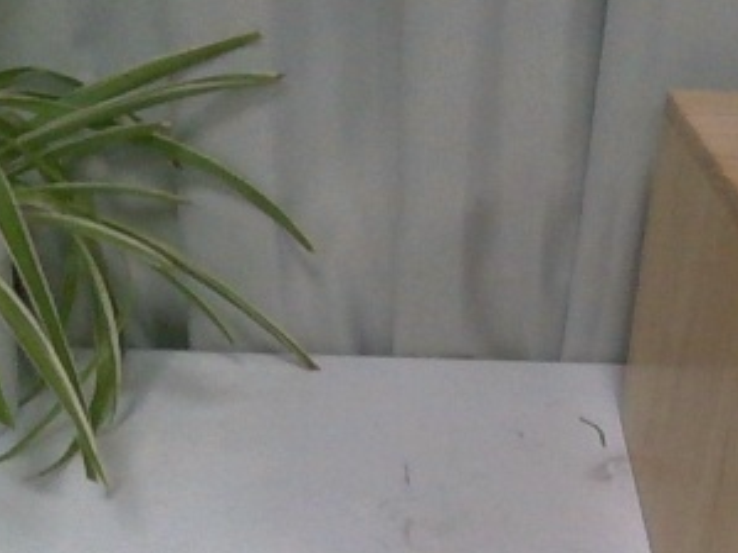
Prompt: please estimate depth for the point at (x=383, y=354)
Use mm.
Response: 698 mm

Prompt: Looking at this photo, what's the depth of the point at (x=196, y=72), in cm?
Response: 61.4 cm

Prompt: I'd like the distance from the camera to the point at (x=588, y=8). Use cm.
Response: 57.4 cm

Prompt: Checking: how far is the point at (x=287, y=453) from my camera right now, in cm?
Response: 59.0 cm

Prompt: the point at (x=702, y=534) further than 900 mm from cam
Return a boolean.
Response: false

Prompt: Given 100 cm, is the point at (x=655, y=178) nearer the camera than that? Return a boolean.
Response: true

